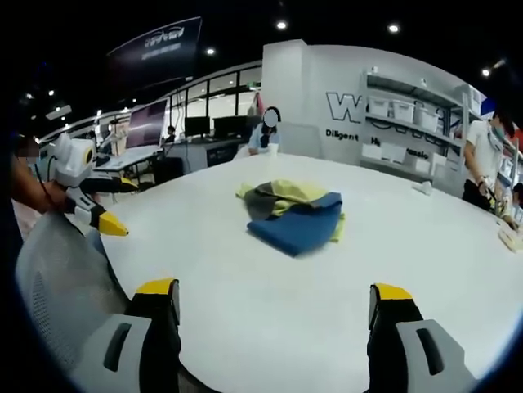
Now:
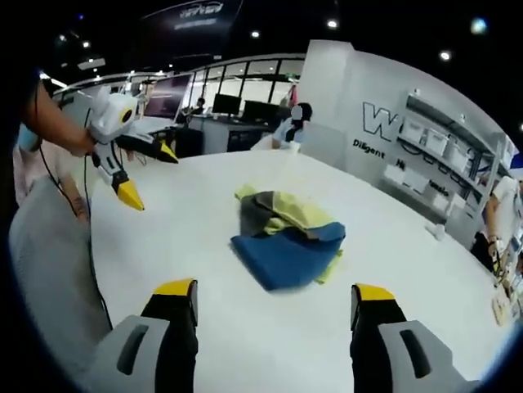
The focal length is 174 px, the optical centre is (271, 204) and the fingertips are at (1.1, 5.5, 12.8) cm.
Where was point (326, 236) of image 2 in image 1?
[327, 202]
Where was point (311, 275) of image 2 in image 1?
[325, 236]
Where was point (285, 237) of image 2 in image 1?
[293, 213]
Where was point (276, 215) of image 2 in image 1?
[280, 198]
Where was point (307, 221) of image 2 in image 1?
[307, 196]
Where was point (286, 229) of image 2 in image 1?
[292, 207]
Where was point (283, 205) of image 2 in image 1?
[282, 189]
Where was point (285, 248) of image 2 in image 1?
[296, 220]
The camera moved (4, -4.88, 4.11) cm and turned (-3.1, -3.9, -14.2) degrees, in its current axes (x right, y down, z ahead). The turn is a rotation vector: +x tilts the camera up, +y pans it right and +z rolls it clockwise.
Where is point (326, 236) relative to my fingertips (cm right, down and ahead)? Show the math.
Match in image 1: (327, 202)
Lens distortion: small
Corrected for the turn = (327, 202) rotated by (3.1, 3.9, 14.2) degrees = (340, 208)
Disparity in y = 208 - 236 = -28 px
Pixels from centre = 208 - 204 = 4 px
Depth = (focal length * move down - pixels from centre * move ahead) / disparity = (174 * (-4.88) - 4 * 4.11) / (-28) = (-849.12 - 16.44) / (-28) = -865.56 / (-28) = 30.9 cm
Right of the camera: about 10.2 cm
Down from the camera: about 5.9 cm
From the fingertips = (right, down, depth) - fingertips = (10.2, 5.9, 30.9) - (1.1, 5.5, 12.8) = (9.1, 0.4, 18.1) cm
Is that point where the fingertips would close? no
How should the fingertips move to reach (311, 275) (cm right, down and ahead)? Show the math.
Match in image 1: (325, 236)
Lens distortion: too large to triangulate
Depth by eye: about 26.1 cm
Right of the camera: about 6.6 cm
Down from the camera: about 11.5 cm
From the fingertips = (right, down, depth) - fingertips = (6.6, 11.5, 26.1) - (1.1, 5.5, 12.8) = (5.5, 6.0, 13.3) cm
Is that point where the fingertips would close? no
